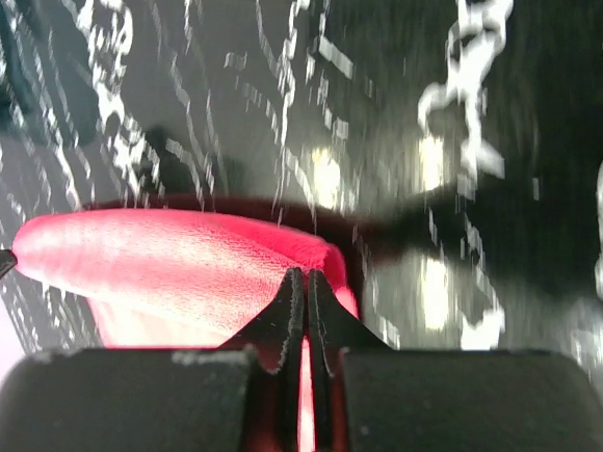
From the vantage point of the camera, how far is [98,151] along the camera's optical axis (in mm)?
284

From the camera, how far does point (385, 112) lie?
142 millimetres

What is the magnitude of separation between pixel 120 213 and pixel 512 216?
8.69 inches

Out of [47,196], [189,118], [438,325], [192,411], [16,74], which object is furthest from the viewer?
[47,196]

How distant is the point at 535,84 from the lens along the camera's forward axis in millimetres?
111

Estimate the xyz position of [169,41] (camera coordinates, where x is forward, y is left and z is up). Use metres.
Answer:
(0.200, 0.064, 0.091)

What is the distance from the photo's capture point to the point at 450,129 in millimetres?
130

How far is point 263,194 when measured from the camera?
0.194 m

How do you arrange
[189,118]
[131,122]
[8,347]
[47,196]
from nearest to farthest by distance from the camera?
1. [189,118]
2. [131,122]
3. [47,196]
4. [8,347]

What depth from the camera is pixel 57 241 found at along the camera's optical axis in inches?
11.48

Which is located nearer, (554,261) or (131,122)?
(554,261)

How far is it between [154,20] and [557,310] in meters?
0.215

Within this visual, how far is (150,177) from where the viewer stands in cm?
25.2

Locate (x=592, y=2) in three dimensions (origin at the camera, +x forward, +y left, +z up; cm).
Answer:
(9.8, -7.2, 5.5)

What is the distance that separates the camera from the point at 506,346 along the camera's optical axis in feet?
0.465

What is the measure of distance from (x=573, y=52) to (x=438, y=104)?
0.125 ft

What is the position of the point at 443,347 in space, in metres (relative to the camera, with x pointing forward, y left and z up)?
(0.158, -0.056, -0.048)

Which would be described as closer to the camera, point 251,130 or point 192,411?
point 192,411

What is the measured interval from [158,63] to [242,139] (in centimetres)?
6.7

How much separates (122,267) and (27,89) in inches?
7.75

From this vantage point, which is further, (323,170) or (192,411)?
(323,170)

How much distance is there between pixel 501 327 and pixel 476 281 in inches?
0.74

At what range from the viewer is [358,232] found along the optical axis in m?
0.167
